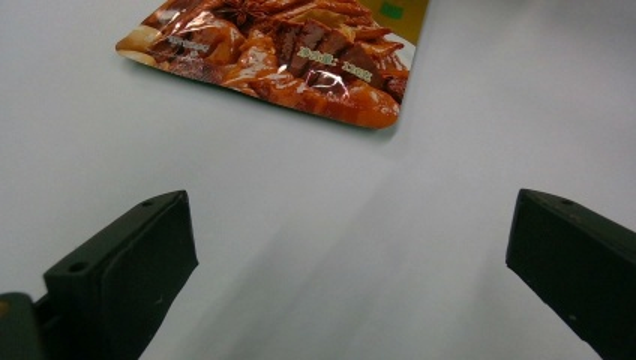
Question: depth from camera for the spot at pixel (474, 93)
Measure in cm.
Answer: 18.4 cm

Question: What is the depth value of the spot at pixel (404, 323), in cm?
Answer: 12.5 cm

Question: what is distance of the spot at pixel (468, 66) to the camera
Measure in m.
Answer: 0.194 m

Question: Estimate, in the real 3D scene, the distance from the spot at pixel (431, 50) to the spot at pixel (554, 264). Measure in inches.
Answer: 6.3 in

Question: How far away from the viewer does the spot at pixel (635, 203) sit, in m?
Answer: 0.153 m

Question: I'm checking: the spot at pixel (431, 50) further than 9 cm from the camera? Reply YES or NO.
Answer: YES

